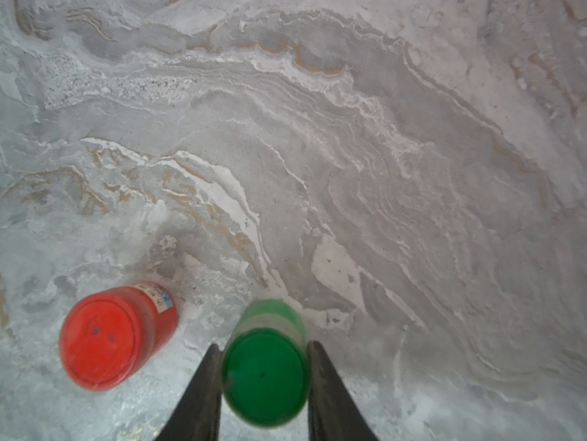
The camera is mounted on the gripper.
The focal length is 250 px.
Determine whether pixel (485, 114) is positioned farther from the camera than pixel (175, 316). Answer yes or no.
yes
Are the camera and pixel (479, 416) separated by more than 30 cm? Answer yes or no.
no
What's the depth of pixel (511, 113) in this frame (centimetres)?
13.8 cm
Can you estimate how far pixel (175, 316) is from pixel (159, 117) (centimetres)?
10.2 cm
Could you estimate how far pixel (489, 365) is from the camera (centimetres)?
12.5 cm
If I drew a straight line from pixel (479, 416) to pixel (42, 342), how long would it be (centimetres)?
21.8 cm
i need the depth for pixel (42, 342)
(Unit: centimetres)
11.7 cm
